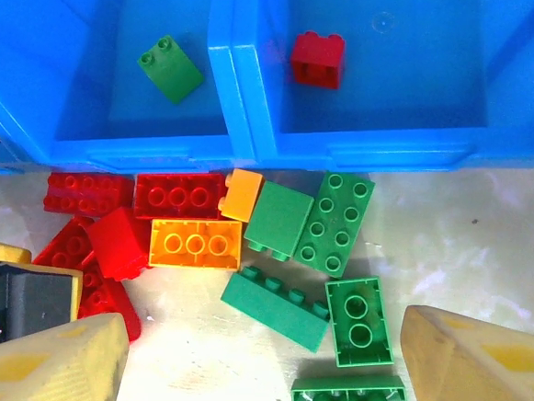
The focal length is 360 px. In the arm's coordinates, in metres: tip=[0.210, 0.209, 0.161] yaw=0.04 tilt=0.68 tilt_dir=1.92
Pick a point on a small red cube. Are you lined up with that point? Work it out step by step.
Small red cube: pixel (317, 58)
Where the gripper would land if lowered straight down: (319, 287)
Offset right in the picture ≈ 0.011 m
Offset up in the picture ≈ 0.145 m
Picture right, in the arm's axes = (cos(yaw), sin(yaw)) = (cos(0.04), sin(0.04)) = (0.999, 0.040)
Picture up, in the arm's axes = (-sin(yaw), cos(yaw)) = (-0.040, 0.999)
Move = offset right * picture right + offset up * picture up = 0.011 * (0.999, 0.040) + 0.145 * (-0.040, 0.999) = (0.005, 0.145) m
Goal = tip + move = (0.210, 0.209) + (0.005, 0.145) = (0.215, 0.354) m
Distance to move = sqrt(0.005^2 + 0.145^2) = 0.145 m
Lined up (within 0.02 m)? 0.145 >= 0.02, so no
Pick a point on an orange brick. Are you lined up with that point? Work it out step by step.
Orange brick: pixel (195, 245)
Where the gripper would land if lowered straight down: (319, 287)
Offset right in the picture ≈ -0.079 m
Offset up in the picture ≈ 0.030 m
Picture right, in the arm's axes = (cos(yaw), sin(yaw)) = (cos(0.04), sin(0.04)) = (0.999, 0.040)
Picture up, in the arm's axes = (-sin(yaw), cos(yaw)) = (-0.040, 0.999)
Move = offset right * picture right + offset up * picture up = -0.079 * (0.999, 0.040) + 0.030 * (-0.040, 0.999) = (-0.080, 0.027) m
Goal = tip + move = (0.210, 0.209) + (-0.080, 0.027) = (0.130, 0.236) m
Distance to move = sqrt((-0.080)^2 + 0.027^2) = 0.084 m
Lined up (within 0.02 m)? 0.084 >= 0.02, so no
